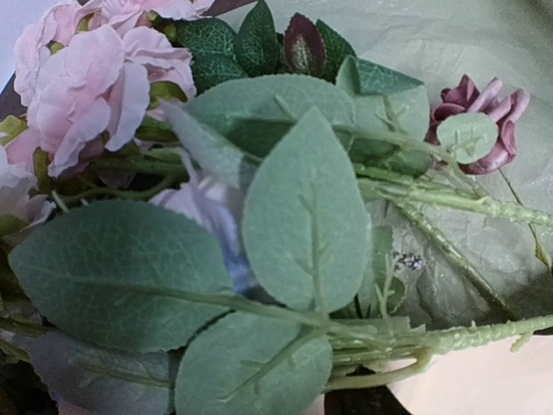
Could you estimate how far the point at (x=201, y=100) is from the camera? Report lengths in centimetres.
7.8
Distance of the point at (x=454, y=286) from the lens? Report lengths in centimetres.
12.2
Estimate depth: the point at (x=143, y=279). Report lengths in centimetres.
5.2
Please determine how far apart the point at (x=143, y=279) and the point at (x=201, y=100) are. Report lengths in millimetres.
53
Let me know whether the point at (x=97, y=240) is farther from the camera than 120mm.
No
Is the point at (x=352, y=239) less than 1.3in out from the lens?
No
